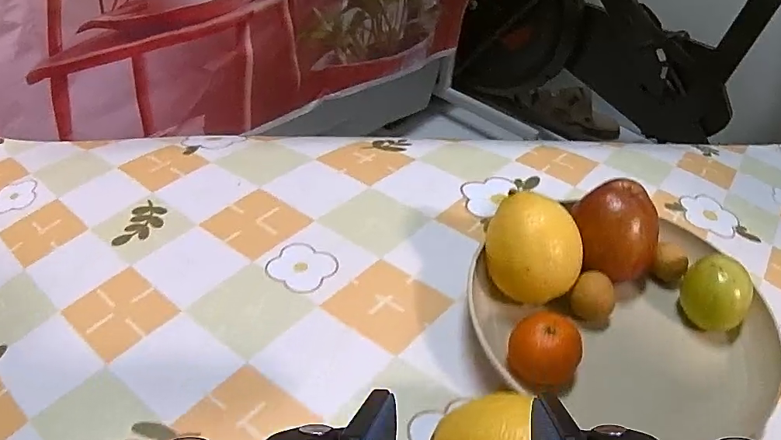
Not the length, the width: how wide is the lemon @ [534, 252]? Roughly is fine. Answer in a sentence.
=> The lemon @ [534, 252] is roughly 5cm across.
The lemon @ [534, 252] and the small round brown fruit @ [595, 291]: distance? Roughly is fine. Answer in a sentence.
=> Measured in 3D, the distance from the lemon @ [534, 252] to the small round brown fruit @ [595, 291] is 4cm.
